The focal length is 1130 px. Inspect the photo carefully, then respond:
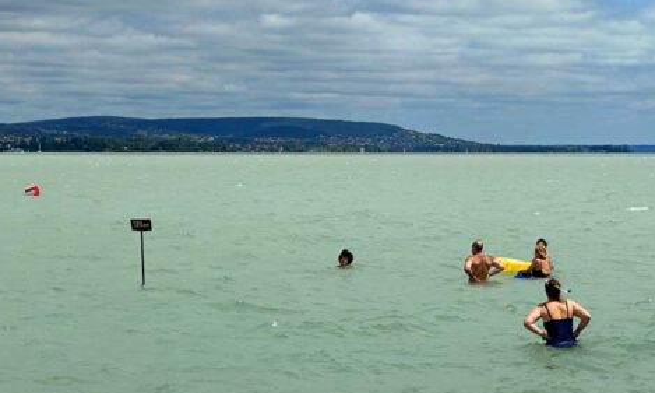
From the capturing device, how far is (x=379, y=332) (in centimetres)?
2422

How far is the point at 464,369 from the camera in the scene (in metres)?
20.4

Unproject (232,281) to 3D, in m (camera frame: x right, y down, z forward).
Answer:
(-2.79, 2.50, 33.31)

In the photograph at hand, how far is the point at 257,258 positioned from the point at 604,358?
824 inches

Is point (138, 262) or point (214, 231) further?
point (214, 231)

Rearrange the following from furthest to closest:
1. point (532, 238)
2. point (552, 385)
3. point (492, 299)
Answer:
1. point (532, 238)
2. point (492, 299)
3. point (552, 385)

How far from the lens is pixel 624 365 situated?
20.6 m

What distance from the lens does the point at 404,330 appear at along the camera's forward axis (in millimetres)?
24473

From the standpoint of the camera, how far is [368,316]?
26.4 m

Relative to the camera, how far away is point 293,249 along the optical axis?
4414 centimetres

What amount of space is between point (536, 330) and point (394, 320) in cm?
502

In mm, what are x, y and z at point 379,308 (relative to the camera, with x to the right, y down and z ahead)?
(1257, 2719, 27655)

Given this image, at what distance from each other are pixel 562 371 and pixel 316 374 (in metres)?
4.32

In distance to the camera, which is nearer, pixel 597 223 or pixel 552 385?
pixel 552 385

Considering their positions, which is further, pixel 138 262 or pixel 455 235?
pixel 455 235

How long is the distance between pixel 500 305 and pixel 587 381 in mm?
8912

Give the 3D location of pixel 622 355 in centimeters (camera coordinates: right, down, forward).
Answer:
(556, 300, 2150)

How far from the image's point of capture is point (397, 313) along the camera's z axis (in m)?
26.8

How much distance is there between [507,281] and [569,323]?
10.9 metres

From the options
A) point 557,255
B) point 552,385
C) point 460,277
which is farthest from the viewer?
point 557,255

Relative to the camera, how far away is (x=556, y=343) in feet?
71.2

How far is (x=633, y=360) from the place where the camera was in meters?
21.1

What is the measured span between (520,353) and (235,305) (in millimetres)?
8827
